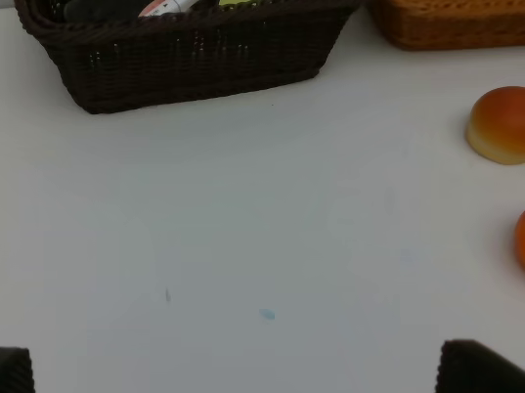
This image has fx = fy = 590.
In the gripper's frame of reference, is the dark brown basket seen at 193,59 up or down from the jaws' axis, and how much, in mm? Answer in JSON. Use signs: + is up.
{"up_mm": 3}
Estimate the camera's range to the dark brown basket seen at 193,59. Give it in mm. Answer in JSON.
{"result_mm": 505}
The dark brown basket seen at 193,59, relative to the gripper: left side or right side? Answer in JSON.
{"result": "left"}
